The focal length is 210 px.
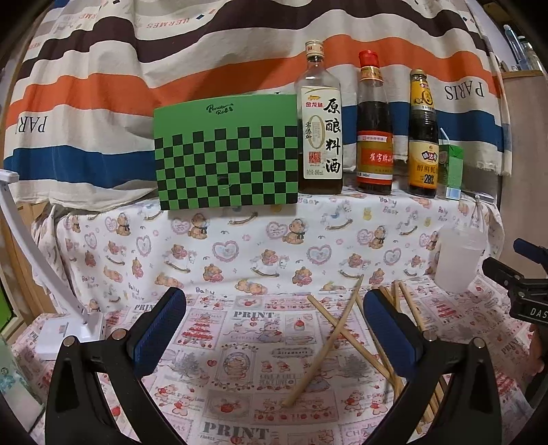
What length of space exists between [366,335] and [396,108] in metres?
0.373

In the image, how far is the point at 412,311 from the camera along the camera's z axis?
0.786ft

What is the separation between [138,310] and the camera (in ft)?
0.891

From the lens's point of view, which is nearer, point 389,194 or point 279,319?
point 279,319

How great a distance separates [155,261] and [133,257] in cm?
4.5

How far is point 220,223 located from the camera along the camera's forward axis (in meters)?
0.275

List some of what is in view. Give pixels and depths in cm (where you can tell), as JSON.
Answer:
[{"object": "striped cloth", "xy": [137, 68]}, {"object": "printed worktop cloth", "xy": [240, 359], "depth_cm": 19.2}, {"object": "green-and-black checkered cardboard box", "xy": [226, 154], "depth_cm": 22.6}, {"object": "white label", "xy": [320, 123], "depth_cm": 26.8}]

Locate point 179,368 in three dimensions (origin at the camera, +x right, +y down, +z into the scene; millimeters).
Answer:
(-99, 149, 172)

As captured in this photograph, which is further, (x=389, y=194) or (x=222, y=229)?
(x=389, y=194)

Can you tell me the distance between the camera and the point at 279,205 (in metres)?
0.272

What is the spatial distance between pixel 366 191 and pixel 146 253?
360 mm

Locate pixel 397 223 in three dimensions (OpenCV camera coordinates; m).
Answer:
(0.197, -0.009, 0.291)

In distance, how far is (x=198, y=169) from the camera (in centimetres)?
23.0

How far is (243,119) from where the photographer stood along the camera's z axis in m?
0.213

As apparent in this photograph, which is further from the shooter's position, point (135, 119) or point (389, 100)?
point (389, 100)

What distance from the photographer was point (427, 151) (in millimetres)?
272

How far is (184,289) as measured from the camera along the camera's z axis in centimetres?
30.5

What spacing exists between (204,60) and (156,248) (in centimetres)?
29.7
